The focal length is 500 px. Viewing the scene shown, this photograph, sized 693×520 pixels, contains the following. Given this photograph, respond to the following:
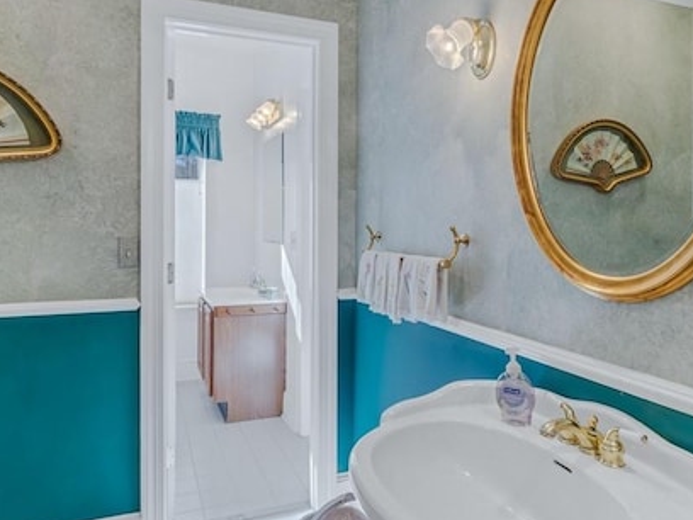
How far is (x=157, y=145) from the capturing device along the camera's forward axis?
1.97m

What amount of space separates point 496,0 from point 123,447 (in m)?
2.05

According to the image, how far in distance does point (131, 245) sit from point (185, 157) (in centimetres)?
231

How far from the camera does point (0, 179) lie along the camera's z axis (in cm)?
179

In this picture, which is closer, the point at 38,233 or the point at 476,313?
the point at 476,313

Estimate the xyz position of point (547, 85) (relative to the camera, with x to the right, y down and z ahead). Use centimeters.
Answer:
(50, -43, 122)

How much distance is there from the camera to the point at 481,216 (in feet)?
4.83

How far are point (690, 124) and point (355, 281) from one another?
5.07ft

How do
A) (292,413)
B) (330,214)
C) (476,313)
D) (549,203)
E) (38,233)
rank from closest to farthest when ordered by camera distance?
(549,203)
(476,313)
(38,233)
(330,214)
(292,413)

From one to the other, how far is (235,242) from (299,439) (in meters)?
1.83

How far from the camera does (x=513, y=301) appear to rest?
1355 millimetres

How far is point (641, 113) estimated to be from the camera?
3.29ft

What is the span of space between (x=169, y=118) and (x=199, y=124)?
6.95 ft

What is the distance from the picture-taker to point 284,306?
3364 mm

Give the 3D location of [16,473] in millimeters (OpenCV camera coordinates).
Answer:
(-1197, 770, 1853)

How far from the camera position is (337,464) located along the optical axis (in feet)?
7.52

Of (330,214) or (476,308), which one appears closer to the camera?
(476,308)

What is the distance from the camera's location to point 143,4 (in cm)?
192

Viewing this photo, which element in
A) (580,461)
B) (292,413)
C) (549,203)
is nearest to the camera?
(580,461)

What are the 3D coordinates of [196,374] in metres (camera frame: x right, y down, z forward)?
(-1.28, 0.97, 4.31)

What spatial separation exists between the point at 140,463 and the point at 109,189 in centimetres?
108

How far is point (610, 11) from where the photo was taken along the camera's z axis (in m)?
1.06

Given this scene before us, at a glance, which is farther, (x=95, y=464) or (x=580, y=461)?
(x=95, y=464)
